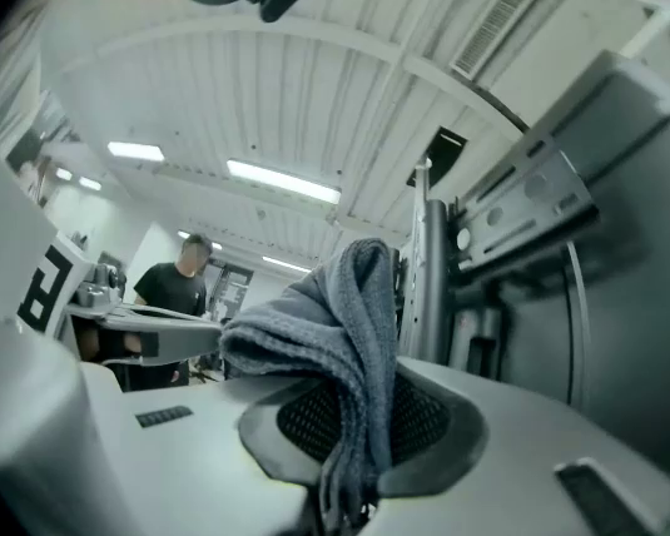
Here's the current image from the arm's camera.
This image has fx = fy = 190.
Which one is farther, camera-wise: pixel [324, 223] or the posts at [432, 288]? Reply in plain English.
My answer is pixel [324, 223].

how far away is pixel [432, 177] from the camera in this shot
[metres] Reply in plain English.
Roughly 0.6 metres.

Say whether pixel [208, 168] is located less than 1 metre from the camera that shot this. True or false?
False.

